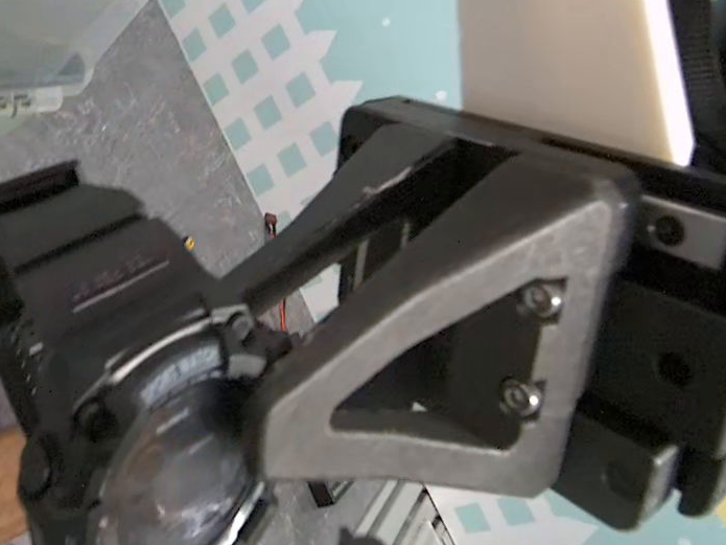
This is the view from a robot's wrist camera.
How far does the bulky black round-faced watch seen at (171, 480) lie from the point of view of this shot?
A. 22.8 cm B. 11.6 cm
B. 11.6 cm
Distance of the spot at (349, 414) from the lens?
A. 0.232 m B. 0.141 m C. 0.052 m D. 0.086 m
B. 0.141 m
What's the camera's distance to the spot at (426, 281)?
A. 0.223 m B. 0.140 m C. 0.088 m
B. 0.140 m
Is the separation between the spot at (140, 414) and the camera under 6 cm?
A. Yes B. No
B. No
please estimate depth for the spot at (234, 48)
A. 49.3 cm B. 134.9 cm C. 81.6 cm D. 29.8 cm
C. 81.6 cm
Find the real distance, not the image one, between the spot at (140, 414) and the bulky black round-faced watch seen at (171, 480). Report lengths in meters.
0.017 m
